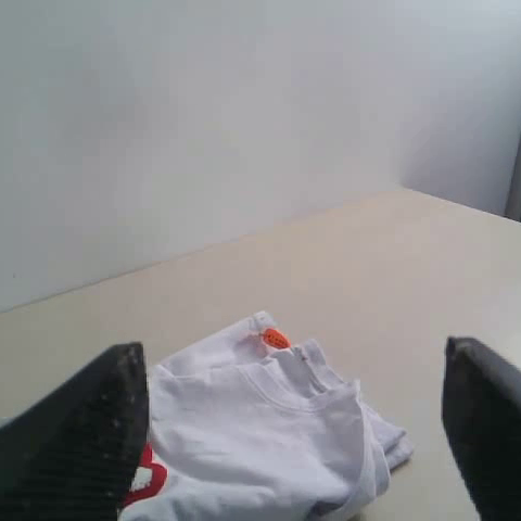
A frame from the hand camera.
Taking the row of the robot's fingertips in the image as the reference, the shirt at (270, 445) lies below it.
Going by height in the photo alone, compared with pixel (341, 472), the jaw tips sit higher.
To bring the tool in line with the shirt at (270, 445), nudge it left.
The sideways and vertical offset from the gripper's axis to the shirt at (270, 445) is 2 centimeters to the left and 25 centimeters down.
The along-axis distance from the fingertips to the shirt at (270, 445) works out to 26 centimeters.
